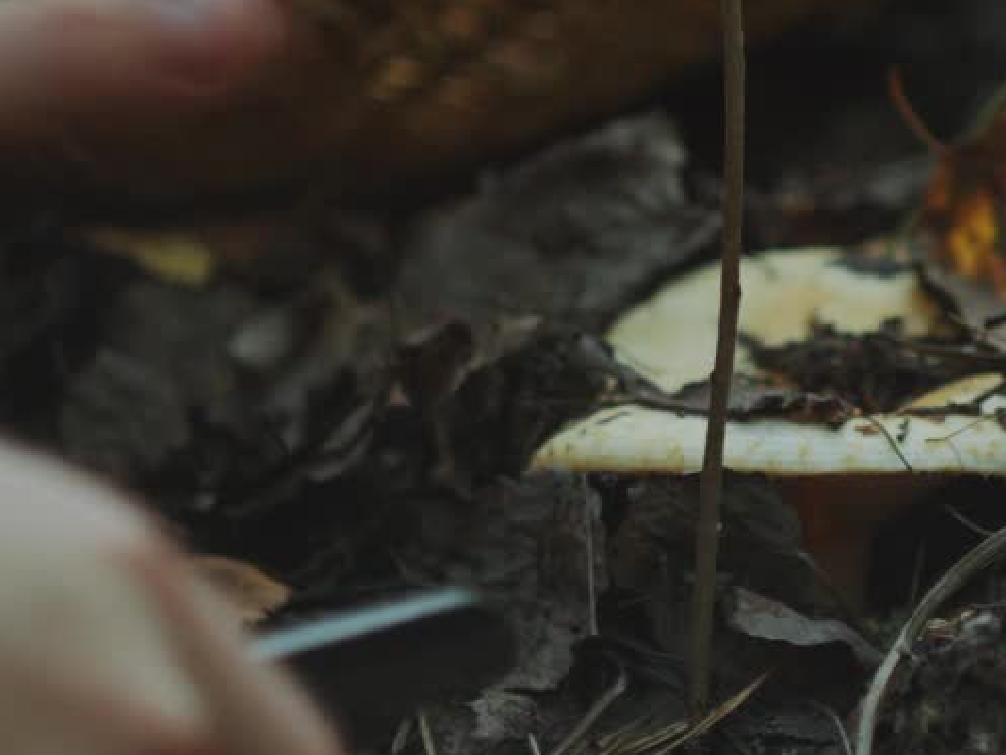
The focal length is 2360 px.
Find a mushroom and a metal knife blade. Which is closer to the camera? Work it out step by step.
Mushroom: pixel (821, 458), depth ≈ 41.1 cm
Metal knife blade: pixel (394, 658), depth ≈ 31.4 cm
Comparison: 31.4 < 41.1
Closer to the camera: metal knife blade
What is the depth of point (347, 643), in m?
0.310
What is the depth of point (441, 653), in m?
0.317
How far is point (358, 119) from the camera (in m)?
0.593
